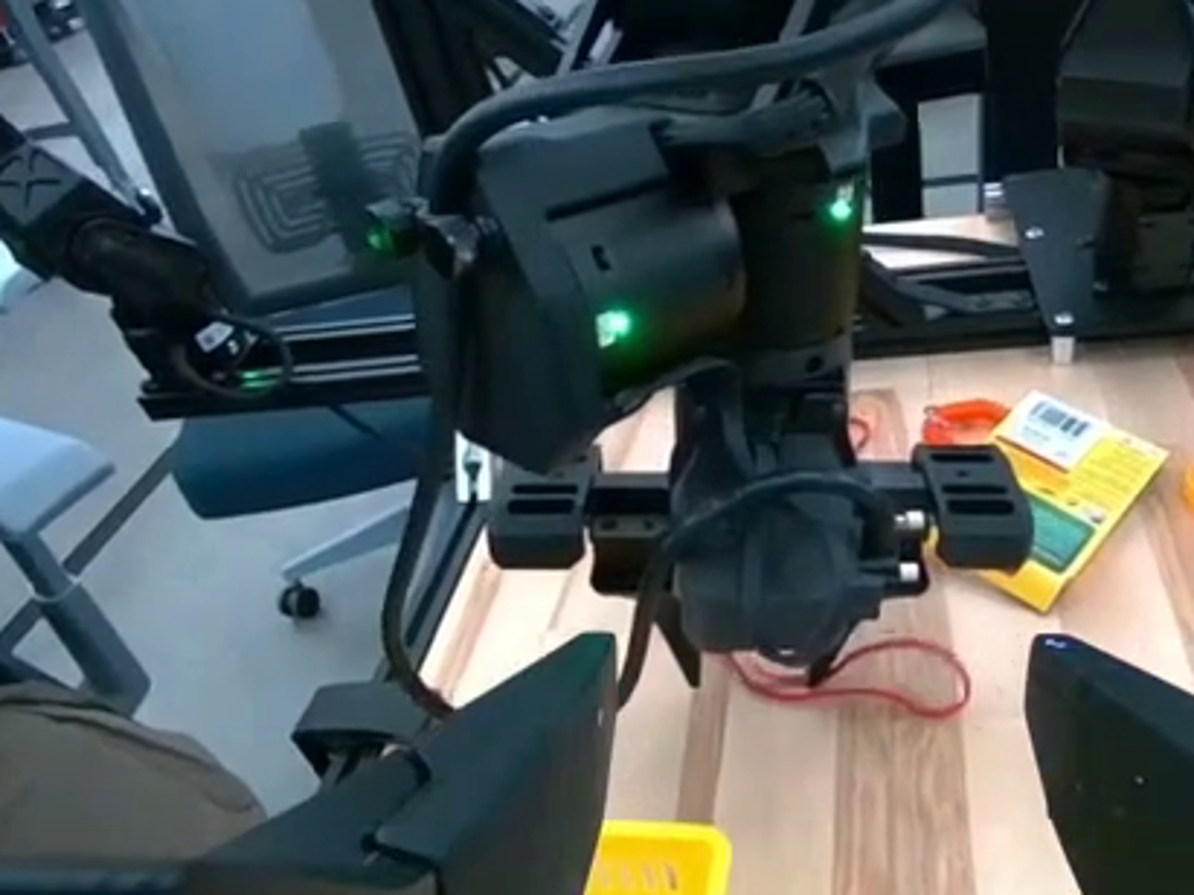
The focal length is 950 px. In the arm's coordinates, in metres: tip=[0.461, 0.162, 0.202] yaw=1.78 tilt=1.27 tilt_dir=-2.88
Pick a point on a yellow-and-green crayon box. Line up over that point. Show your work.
Yellow-and-green crayon box: pixel (1064, 460)
Where the gripper would land: below the picture
Offset right in the picture ≈ 0.111 m
Offset up in the picture ≈ 0.281 m
Picture right, in the arm's axes = (cos(yaw), sin(yaw)) = (cos(1.78), sin(1.78)) = (-0.208, 0.978)
Picture up, in the arm's axes = (-sin(yaw), cos(yaw)) = (-0.978, -0.208)
Move = offset right × picture right + offset up × picture up = 0.111 × (-0.208, 0.978) + 0.281 × (-0.978, -0.208) = (-0.298, 0.050) m
New position = tip + move = (0.461, 0.162) + (-0.298, 0.050) = (0.163, 0.212) m
Distance to move = √((-0.298)² + 0.050²) = 0.302 m
Already lined up (within 0.02 m)? 0.302 ≥ 0.02, so no
